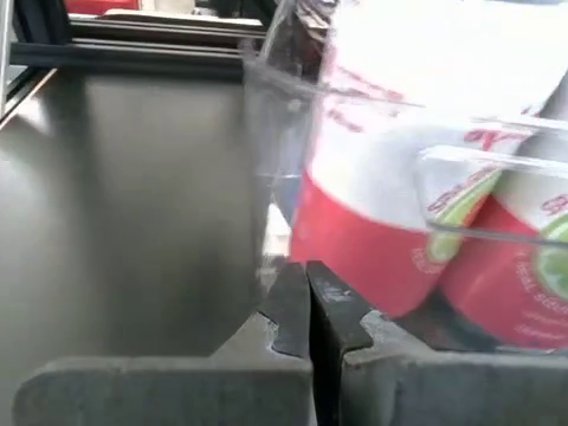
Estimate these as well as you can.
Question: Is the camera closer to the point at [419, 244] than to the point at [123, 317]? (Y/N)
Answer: Y.

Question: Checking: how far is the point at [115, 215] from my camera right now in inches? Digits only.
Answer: 8.2

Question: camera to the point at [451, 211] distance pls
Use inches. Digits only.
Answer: 4.9

